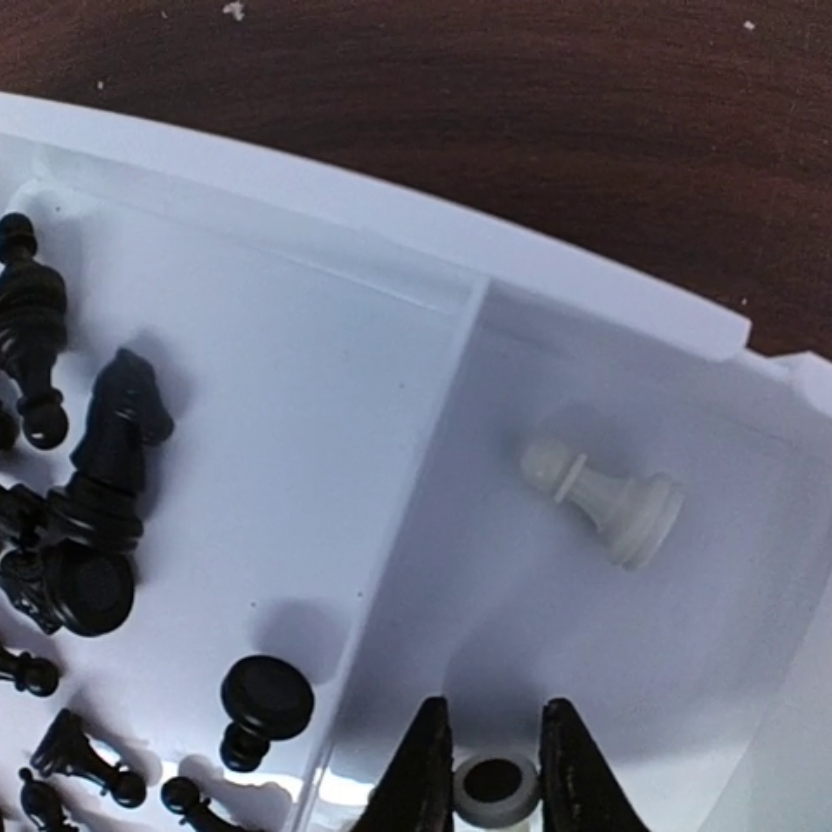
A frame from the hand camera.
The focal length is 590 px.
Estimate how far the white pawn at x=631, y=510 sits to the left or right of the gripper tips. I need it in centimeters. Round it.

Right 2 centimeters.

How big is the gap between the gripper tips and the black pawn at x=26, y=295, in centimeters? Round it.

About 11 centimeters.

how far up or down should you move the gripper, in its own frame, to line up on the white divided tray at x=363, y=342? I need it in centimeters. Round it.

It's 6 centimeters up.

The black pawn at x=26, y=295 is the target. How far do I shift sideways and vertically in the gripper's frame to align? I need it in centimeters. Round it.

Move the gripper 8 centimeters left and 7 centimeters up.

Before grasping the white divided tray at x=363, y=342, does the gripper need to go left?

Yes.

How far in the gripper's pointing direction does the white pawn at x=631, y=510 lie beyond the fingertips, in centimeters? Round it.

About 1 centimeter.

